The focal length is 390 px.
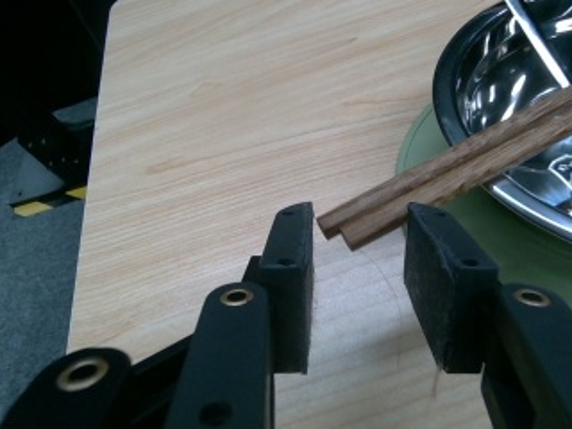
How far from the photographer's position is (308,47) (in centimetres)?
25.5

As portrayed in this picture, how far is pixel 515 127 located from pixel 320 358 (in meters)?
0.102

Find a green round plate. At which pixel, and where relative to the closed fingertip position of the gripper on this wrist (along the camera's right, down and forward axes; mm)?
[515,269], offset (66, 13, 26)

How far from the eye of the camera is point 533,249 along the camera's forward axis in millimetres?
140

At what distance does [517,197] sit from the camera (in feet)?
0.341

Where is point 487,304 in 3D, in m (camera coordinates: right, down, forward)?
(0.039, 0.018, 0.072)

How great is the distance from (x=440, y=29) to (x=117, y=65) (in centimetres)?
23.0

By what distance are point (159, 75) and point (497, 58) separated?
21.7cm

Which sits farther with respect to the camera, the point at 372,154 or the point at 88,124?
the point at 88,124

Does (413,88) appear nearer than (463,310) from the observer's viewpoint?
No

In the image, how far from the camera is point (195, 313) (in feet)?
0.555

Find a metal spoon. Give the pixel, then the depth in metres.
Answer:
[535,42], 0.147 metres

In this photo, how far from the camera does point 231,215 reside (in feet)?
0.634

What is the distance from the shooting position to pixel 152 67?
0.941 ft

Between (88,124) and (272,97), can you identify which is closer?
(272,97)

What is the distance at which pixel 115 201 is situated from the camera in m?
0.219

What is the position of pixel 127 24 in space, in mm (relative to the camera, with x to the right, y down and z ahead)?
(-130, -158, 333)

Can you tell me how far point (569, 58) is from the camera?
0.152 m

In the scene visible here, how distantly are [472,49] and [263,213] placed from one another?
11.4cm
